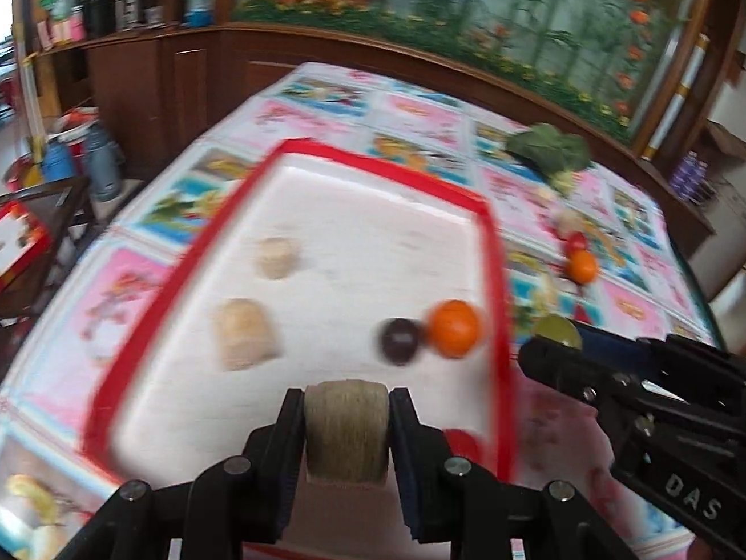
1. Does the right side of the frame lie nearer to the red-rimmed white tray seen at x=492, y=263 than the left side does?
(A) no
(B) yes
(B)
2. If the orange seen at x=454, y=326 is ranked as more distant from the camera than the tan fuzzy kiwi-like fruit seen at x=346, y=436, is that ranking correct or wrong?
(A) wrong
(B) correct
(B)
